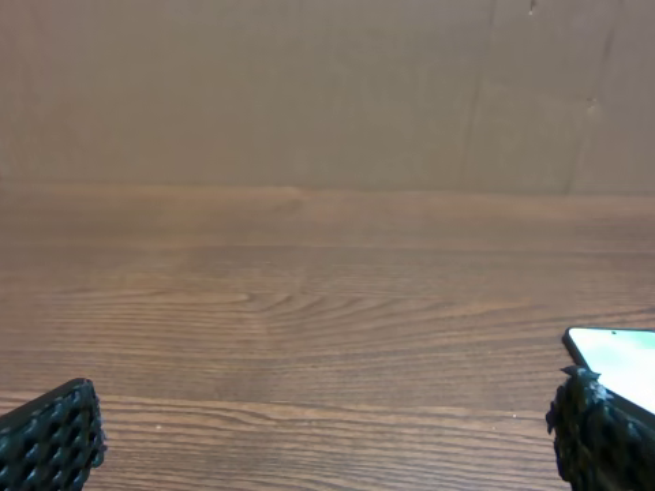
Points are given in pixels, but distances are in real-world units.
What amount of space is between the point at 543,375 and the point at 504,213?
0.27 m

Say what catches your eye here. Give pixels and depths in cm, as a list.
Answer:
- brown wall [314,94]: 55.1 cm

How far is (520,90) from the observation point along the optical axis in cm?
54.7

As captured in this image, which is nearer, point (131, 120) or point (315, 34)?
point (315, 34)

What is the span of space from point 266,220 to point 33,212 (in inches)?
11.51

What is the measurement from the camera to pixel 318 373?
319 mm

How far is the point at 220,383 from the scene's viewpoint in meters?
0.31

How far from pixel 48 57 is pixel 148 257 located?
0.991 ft

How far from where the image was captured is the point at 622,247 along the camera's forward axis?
0.48 m

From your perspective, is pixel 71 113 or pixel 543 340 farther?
pixel 71 113

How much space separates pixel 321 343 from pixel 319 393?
0.05m

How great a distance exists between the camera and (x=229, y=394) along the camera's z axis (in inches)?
11.88

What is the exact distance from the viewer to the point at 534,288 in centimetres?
41.2

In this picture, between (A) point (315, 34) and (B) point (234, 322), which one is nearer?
(B) point (234, 322)

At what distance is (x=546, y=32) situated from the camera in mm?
516

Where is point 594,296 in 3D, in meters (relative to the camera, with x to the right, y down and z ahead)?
(0.239, 0.046, 0.401)

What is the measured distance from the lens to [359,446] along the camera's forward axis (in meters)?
0.27

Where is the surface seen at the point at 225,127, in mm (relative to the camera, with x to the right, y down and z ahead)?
(-132, -153, 571)
